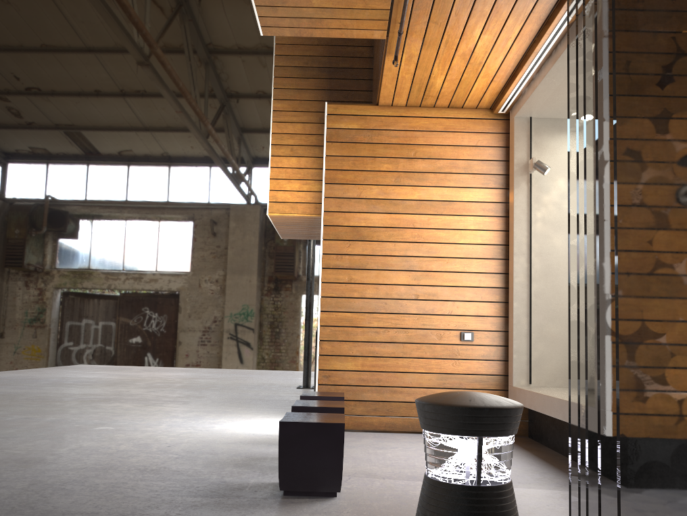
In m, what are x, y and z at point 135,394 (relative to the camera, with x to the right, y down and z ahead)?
(-2.89, 1.90, 8.25)

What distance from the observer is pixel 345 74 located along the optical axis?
7.08 metres

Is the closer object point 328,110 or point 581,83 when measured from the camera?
point 581,83

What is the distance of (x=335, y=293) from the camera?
18.2 feet

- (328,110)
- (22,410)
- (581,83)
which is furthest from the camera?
(22,410)

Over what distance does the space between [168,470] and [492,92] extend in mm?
4093

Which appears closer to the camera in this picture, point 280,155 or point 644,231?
point 644,231

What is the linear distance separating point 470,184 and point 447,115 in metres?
0.70

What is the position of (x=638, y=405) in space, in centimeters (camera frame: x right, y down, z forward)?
(51, 25, 102)

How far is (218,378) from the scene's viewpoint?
1193cm

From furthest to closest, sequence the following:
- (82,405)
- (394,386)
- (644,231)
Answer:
(82,405), (394,386), (644,231)

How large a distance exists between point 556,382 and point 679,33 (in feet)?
15.0

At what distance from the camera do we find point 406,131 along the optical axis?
5.76m

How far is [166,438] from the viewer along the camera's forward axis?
186 inches

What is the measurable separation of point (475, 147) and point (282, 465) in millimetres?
3754

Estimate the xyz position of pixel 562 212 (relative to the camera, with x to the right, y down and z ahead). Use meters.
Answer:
(1.98, -0.41, 5.46)

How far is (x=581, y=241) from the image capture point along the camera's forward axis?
4.06 ft

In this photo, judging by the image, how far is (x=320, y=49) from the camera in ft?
23.4

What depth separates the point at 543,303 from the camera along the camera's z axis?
535 centimetres

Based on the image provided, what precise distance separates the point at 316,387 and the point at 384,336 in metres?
0.77

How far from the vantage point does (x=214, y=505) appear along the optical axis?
9.40 ft

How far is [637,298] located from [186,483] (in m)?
2.88

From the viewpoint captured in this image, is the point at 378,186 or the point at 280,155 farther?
the point at 280,155
